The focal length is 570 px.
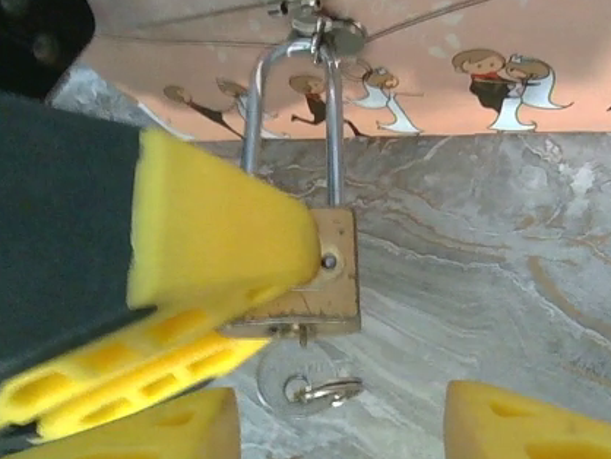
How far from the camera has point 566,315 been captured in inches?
5.62

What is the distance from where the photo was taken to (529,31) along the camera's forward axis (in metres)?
0.126

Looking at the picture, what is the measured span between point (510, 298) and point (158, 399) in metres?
0.092

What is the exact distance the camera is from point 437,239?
6.74 inches

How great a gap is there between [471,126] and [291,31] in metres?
0.065

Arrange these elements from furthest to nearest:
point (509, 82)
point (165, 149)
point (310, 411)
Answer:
point (310, 411)
point (509, 82)
point (165, 149)

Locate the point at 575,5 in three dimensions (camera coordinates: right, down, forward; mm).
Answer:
(57, -48, 116)

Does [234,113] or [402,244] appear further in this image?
[234,113]

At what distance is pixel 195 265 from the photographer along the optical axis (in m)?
0.097

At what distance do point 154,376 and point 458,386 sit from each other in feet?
0.206

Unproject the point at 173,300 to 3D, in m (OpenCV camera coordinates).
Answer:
(-0.021, 0.011, 0.095)

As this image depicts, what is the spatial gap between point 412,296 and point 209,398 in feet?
0.304

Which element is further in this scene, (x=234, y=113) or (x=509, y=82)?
(x=234, y=113)

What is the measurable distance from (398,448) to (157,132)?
10.2 cm

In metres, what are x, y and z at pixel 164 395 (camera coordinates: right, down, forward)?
(-0.031, 0.036, 0.130)

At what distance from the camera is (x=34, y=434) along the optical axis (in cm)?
11.8

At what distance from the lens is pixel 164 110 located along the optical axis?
229 mm

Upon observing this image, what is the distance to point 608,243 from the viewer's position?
14.5 cm

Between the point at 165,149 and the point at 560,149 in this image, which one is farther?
the point at 560,149

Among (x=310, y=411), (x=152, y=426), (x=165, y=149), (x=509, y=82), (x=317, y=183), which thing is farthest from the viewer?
(x=317, y=183)

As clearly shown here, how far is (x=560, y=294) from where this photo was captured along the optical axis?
0.146 meters

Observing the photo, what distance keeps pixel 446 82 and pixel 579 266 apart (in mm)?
61

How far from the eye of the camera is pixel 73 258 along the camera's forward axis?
0.309ft
